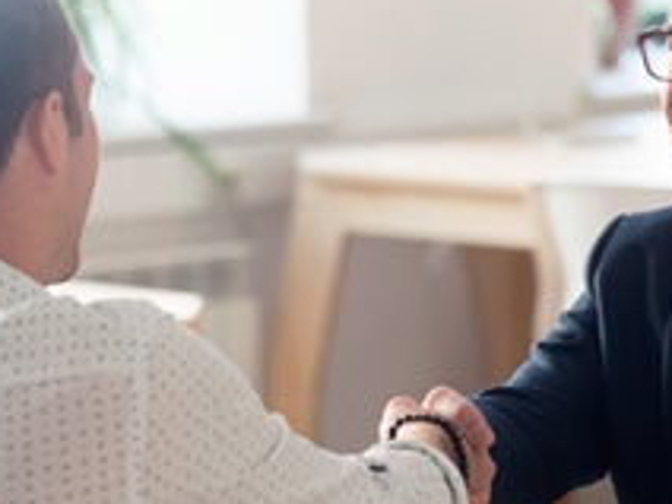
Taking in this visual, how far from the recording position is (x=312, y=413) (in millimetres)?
5816

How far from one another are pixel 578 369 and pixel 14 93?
3.70 feet

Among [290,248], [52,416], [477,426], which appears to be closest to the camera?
[52,416]

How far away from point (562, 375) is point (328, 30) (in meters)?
3.11

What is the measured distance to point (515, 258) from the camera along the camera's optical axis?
20.2ft

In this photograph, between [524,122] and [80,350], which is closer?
[80,350]

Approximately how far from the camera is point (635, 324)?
9.54 feet

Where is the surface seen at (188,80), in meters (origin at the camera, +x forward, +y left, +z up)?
(6.06, 0.28, 0.32)

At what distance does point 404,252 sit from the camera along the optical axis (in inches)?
244

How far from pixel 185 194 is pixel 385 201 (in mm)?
375

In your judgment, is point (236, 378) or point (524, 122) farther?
point (524, 122)

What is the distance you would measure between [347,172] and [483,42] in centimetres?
74

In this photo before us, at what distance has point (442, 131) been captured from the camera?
20.5 ft

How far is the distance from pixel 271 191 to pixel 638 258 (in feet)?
9.91

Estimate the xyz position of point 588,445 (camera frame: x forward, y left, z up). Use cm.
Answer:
(295, -23, -18)

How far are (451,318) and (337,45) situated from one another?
62cm

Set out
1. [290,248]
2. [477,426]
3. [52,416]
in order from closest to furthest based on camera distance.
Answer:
[52,416]
[477,426]
[290,248]

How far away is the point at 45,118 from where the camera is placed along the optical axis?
1.95 meters

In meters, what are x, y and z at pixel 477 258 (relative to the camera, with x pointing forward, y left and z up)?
(6.19, -0.27, -0.01)

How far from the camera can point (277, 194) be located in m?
5.95

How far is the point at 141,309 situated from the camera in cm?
190

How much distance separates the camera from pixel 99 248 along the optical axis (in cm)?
564
